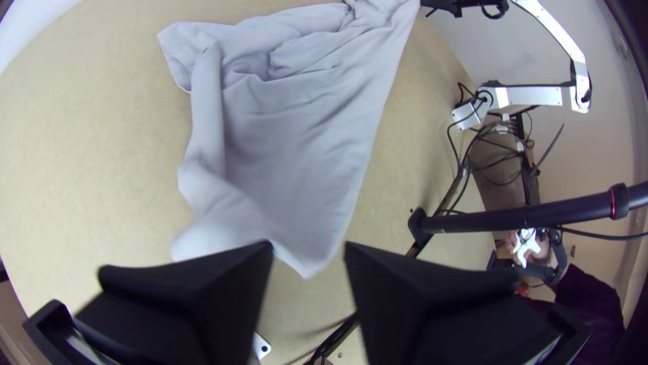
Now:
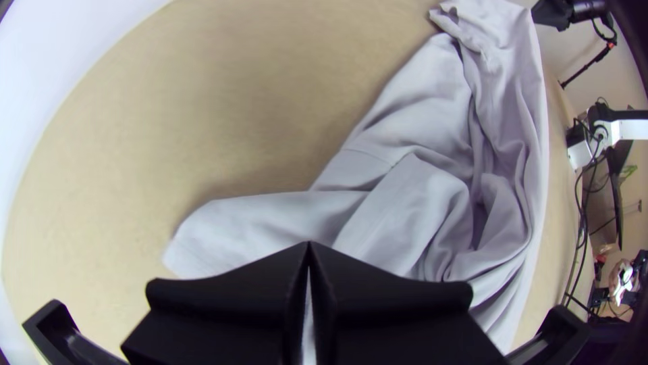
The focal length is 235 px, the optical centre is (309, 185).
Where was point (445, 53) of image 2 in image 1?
[335, 10]
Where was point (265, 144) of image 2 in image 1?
[220, 15]
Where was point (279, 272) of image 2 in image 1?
on the gripper
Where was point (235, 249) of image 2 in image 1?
[190, 37]
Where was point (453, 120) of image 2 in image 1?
[318, 29]
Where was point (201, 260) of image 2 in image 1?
[173, 38]
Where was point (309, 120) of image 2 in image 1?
[243, 13]
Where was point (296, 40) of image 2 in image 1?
out of view
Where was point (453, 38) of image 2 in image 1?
[350, 7]
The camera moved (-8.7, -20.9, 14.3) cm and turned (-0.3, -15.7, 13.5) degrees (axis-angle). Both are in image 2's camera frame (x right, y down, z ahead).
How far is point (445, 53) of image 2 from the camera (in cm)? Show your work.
In image 1: (335, 10)
Lens distortion: too large to triangulate
Depth by eye ≈ 19.9 cm
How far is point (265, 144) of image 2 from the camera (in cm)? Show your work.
In image 1: (220, 15)
Lens distortion: too large to triangulate
Depth by eye ≈ 17.0 cm
